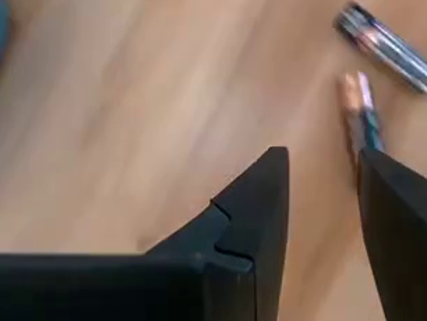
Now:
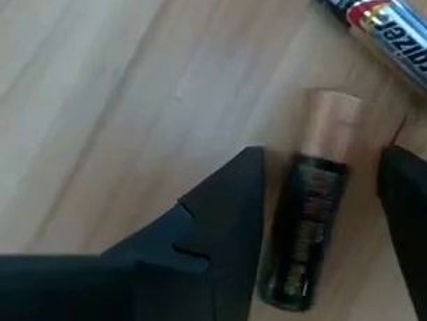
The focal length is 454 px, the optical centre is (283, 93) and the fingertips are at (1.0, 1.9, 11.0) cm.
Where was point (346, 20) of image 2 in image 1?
[357, 42]
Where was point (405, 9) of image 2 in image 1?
[389, 35]
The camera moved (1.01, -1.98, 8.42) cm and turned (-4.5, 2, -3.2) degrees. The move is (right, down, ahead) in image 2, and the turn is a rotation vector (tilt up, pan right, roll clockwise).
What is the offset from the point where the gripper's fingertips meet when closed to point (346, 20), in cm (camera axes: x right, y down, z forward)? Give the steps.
Match in image 1: (357, 42)
Lens distortion: small, but there's too little parallax to triangulate reliably
Depth ≈ 9.2 cm
Right of the camera = (x - centre x) * depth / focal length = (346 - 283) * 9.2 / 454 = 1.3 cm
Down from the camera = (y - centre y) * depth / focal length = (20 - 93) * 9.2 / 454 = -1.5 cm
From the fingertips = (right, down, depth) - fingertips = (1.3, -1.5, 9.2) - (1.0, 1.9, 11.0) = (0.3, -3.4, -1.8) cm
Is that point where the fingertips would close? no
